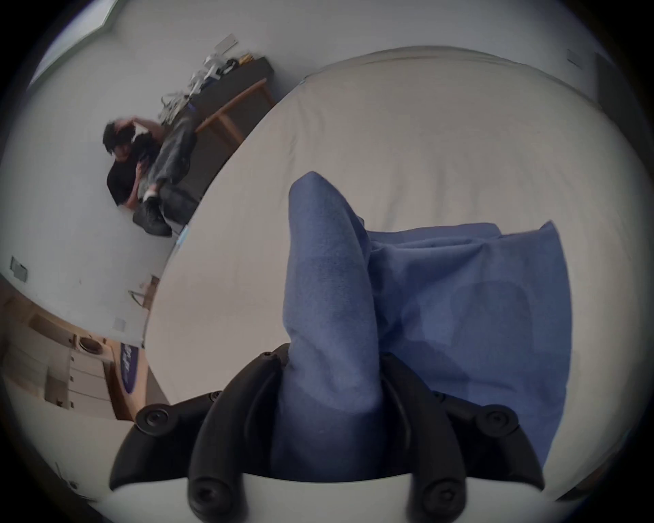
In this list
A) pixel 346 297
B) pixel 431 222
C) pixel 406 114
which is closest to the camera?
pixel 346 297

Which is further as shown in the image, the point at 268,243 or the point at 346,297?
the point at 268,243

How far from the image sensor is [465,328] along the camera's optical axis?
97 millimetres

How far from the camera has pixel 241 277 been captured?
210mm

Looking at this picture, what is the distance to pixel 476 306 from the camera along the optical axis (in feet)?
0.326

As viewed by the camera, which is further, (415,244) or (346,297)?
(415,244)

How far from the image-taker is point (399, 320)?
11.7cm

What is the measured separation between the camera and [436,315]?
109 mm

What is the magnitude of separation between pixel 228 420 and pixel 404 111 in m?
0.397

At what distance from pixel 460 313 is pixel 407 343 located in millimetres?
40

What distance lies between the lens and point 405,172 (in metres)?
0.185

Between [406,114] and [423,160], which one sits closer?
[423,160]

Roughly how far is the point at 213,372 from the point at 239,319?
0.074m

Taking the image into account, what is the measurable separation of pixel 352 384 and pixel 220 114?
3.004ft

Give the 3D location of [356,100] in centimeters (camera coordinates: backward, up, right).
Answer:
(-32.0, 35.2, 6.3)

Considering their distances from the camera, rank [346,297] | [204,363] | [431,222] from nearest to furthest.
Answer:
[346,297], [431,222], [204,363]

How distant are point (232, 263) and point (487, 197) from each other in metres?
0.296

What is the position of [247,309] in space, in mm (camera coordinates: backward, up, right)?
(-187, -49, -83)

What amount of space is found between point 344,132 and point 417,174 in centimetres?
16.1

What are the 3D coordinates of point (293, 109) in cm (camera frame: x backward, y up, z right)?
(-43.1, 43.2, -9.6)

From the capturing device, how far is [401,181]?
0.597 feet

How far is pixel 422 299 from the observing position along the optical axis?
11.6 cm

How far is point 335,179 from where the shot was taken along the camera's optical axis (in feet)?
0.720
